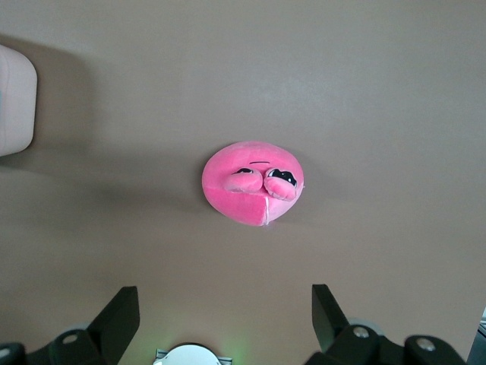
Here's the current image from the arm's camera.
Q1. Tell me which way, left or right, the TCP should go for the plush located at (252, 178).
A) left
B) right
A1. B

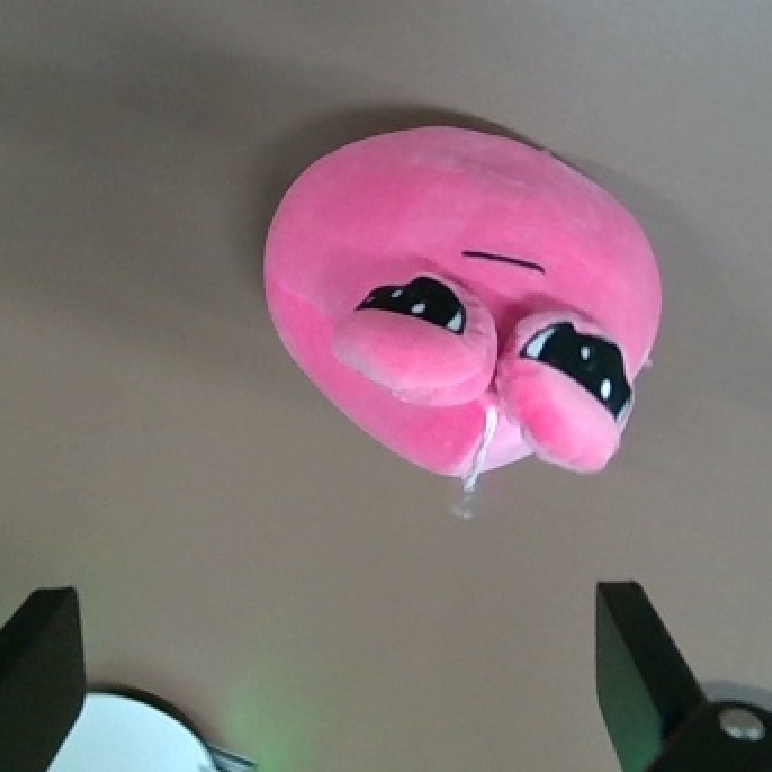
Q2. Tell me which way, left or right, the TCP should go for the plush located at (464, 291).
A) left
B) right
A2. B

